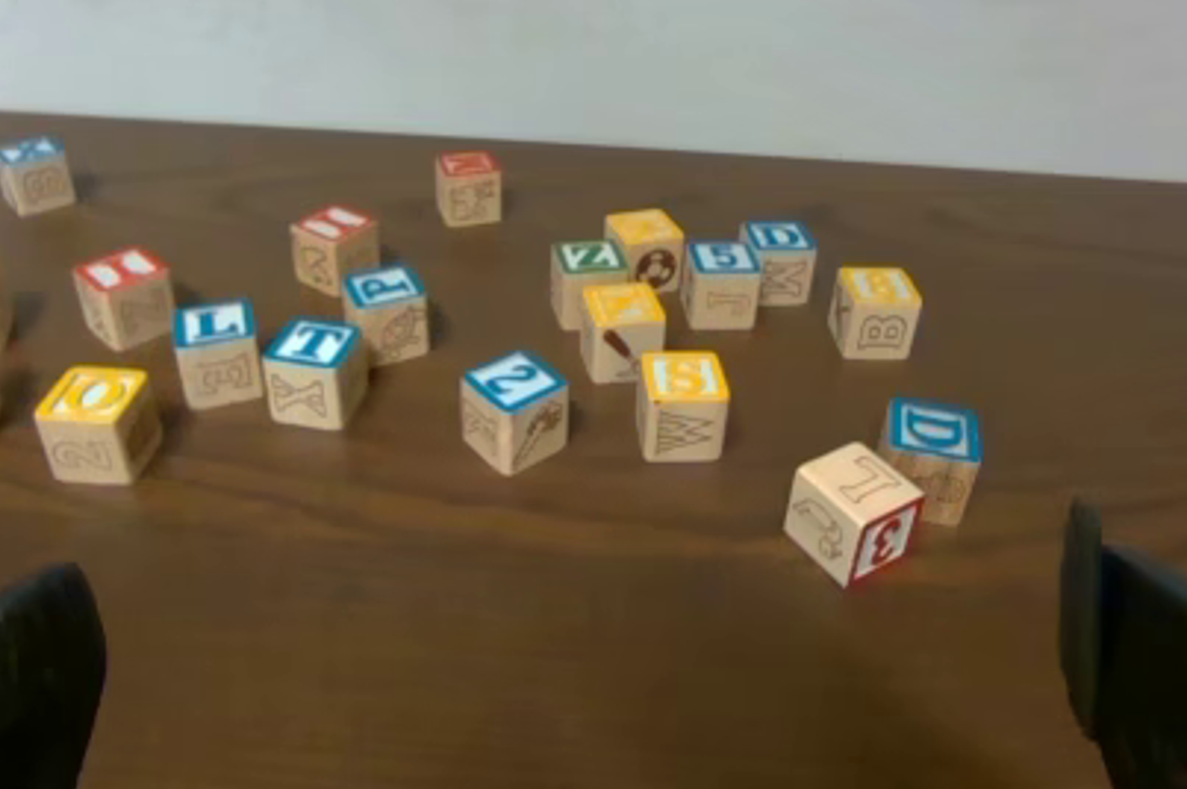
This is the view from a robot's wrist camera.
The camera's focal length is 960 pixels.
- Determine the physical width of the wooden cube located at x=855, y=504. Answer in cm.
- ~4.5 cm.
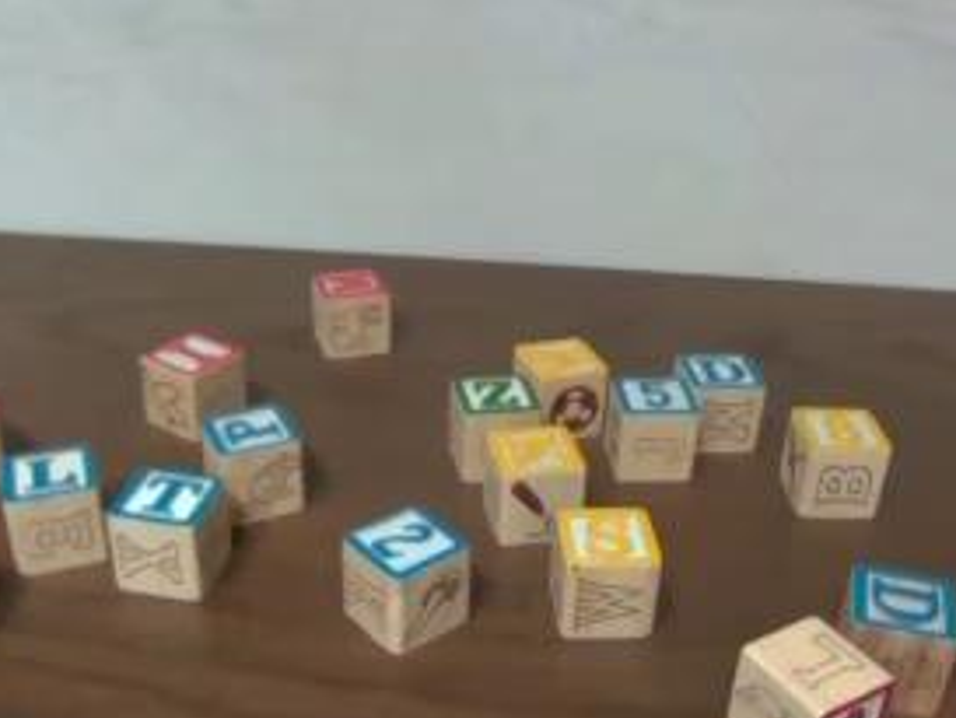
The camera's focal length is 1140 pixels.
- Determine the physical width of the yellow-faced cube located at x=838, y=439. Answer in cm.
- ~3.7 cm.
